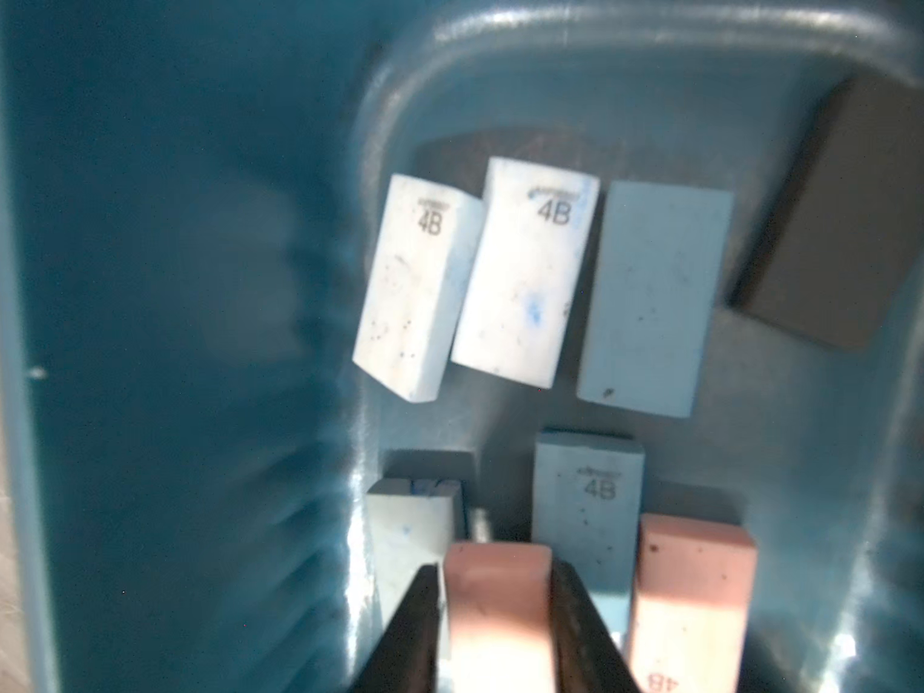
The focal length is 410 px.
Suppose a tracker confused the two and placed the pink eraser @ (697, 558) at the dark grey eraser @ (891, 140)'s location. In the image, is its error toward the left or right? right
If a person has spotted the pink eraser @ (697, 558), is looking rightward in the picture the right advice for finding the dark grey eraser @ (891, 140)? yes
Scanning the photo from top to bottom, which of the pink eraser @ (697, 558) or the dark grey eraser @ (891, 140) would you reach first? the dark grey eraser
